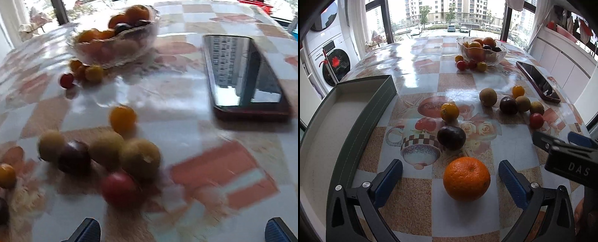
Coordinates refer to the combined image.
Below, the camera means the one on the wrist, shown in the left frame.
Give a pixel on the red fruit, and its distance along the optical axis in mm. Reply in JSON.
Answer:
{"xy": [120, 190], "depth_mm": 110}

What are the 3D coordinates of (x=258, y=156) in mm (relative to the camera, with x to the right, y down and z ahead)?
(80, 23, 126)

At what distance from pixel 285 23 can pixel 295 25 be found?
0.302m

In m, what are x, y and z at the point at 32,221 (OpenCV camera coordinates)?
(-0.099, 0.072, 0.123)

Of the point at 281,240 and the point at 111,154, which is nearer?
the point at 281,240

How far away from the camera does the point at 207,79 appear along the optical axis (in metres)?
0.196

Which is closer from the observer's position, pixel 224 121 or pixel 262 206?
pixel 262 206

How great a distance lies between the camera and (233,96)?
16.0 cm

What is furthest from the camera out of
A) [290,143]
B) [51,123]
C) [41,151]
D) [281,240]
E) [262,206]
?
[51,123]

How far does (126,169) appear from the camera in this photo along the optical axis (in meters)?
0.122

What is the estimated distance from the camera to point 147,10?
0.819 feet

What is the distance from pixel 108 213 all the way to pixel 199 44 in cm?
24.0

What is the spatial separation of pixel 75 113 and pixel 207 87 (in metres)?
0.136

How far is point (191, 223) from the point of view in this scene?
103mm

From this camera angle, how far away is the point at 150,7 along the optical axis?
0.825 feet

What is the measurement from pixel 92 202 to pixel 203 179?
79 millimetres

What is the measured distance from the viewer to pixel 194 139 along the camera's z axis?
146mm

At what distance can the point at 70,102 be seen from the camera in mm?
215

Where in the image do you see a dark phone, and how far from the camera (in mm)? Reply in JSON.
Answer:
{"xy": [244, 74], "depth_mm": 181}
